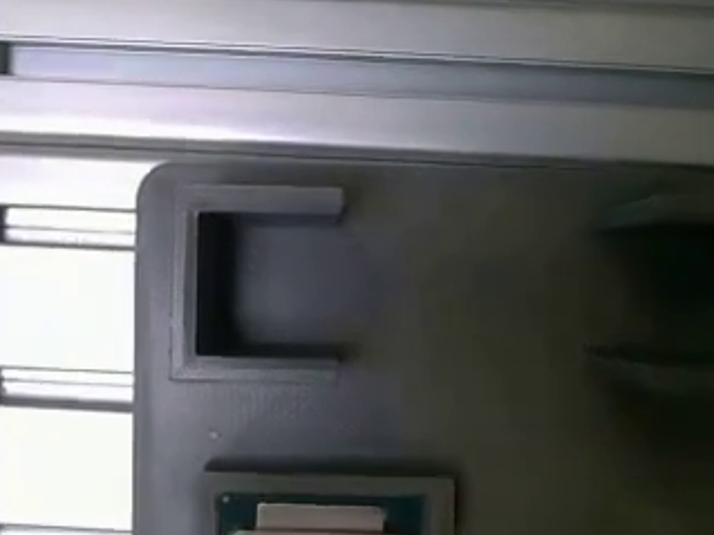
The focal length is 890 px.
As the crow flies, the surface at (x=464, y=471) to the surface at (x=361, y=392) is 3.1 centimeters.
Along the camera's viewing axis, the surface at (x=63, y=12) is 21.3 centimeters out.
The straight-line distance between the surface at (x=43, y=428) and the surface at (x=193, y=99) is 8.8 centimeters.
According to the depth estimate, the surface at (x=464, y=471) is 20.9 centimeters from the camera.
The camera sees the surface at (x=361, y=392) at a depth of 20.8 centimeters.
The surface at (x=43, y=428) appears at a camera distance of 21.1 centimeters.
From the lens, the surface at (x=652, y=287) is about 21.2 centimeters away.
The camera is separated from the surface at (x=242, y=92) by 21.4 centimeters.
